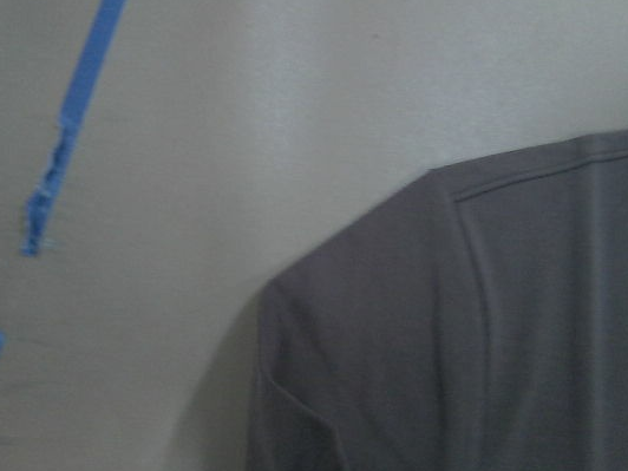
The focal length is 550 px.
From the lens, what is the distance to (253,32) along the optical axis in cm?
25.6

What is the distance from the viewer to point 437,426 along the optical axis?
0.721 ft

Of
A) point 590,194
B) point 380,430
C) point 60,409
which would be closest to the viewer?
point 60,409

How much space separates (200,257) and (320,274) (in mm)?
50

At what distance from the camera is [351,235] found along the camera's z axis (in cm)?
23.7

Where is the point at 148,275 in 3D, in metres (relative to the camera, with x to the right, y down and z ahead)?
(-0.065, 0.016, 0.212)

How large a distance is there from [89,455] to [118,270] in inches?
2.65

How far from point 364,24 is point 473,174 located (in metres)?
0.090

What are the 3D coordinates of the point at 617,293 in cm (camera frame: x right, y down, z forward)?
(14.0, 2.7, 25.8)

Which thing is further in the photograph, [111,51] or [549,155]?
[549,155]

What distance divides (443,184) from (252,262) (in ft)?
0.316

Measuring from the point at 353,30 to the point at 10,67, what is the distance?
154 mm

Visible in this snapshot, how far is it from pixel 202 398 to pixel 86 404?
0.041 m

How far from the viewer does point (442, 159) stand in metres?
0.258

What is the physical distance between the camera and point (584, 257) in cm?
26.0

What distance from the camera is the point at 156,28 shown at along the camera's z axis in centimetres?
24.5

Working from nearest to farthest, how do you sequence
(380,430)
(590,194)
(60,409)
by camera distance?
(60,409)
(380,430)
(590,194)

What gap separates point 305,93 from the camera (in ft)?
0.829

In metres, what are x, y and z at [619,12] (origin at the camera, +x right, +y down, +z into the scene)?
(0.169, -0.124, 0.313)

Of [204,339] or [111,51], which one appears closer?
[204,339]

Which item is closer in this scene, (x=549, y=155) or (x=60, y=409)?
(x=60, y=409)

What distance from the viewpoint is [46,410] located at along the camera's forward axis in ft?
0.622

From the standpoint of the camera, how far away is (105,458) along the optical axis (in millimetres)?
189
